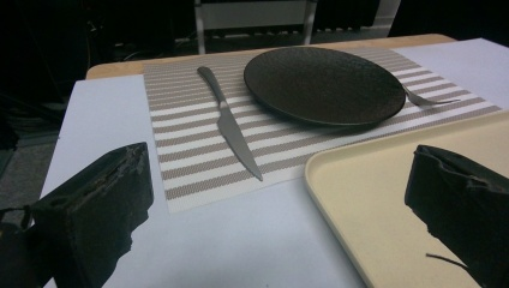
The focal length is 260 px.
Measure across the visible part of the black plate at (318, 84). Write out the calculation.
Physical size ≈ 20.3 cm
Opposite edges: (243, 73), (405, 100)
Apparent size = √((405 - 243)² + (100 - 73)²) = 164 px
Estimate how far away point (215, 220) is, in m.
0.20
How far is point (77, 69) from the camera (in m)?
1.21
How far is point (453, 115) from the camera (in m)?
0.34
